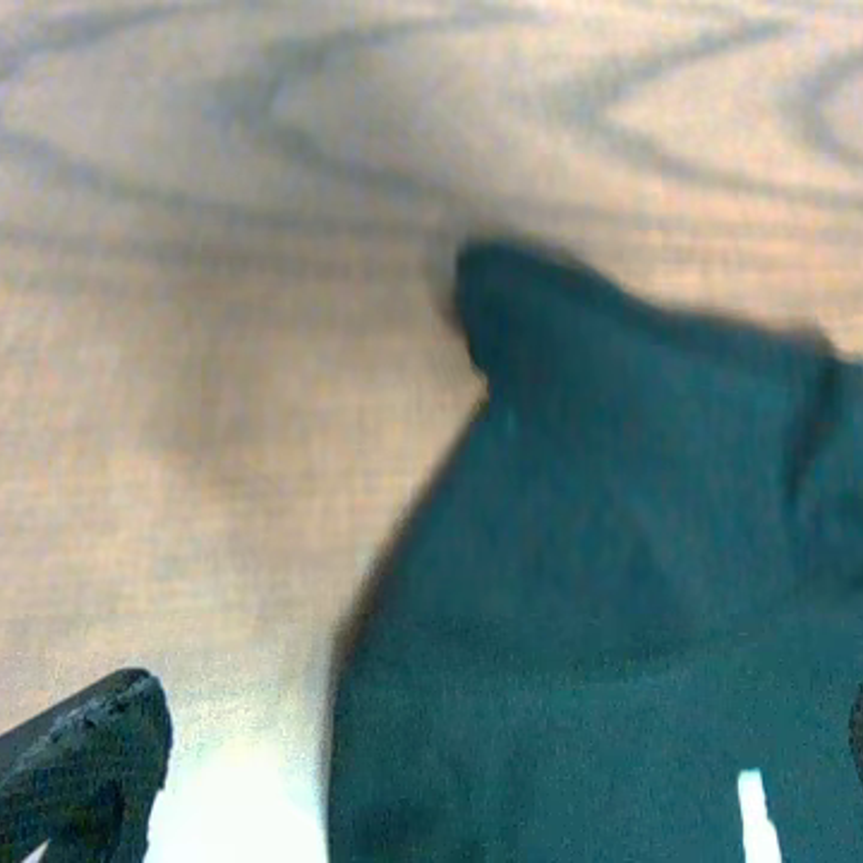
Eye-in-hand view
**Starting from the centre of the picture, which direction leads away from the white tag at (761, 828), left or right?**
Left.

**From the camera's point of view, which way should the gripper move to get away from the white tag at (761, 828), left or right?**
Left.

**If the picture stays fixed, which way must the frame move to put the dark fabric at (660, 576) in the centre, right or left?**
Right.

